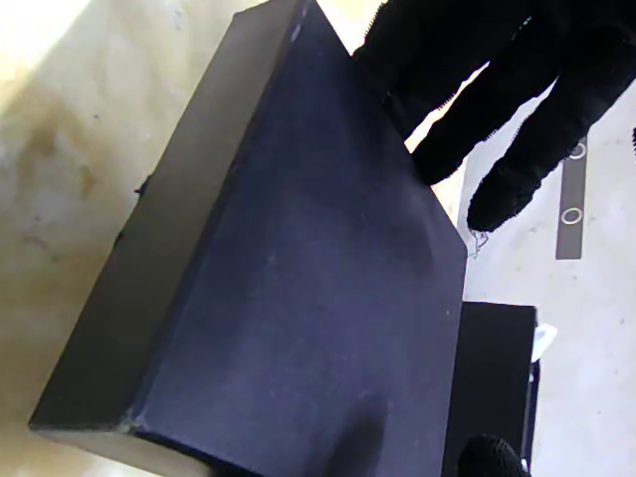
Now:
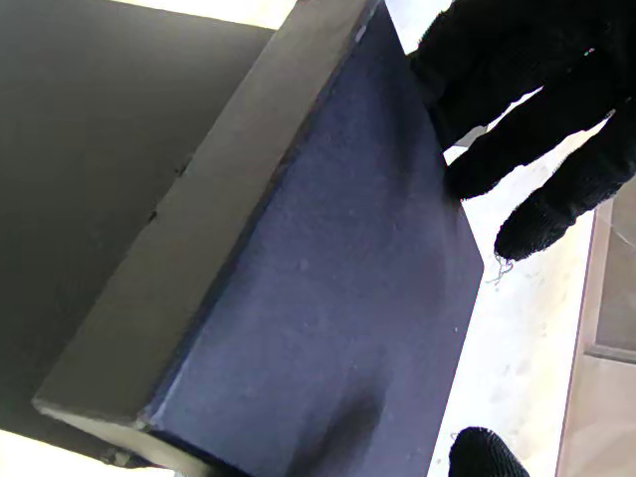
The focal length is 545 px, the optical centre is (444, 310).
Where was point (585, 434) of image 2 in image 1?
out of view
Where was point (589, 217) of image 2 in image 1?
out of view
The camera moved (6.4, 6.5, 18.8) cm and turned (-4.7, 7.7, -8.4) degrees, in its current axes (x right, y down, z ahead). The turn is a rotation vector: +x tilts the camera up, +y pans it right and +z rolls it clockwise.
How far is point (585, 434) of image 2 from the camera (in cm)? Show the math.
Match in image 1: out of view, so can't triangulate
Depth ≈ 45.3 cm
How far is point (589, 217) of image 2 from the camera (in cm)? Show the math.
Match in image 1: out of view, so can't triangulate
Depth ≈ 55.5 cm
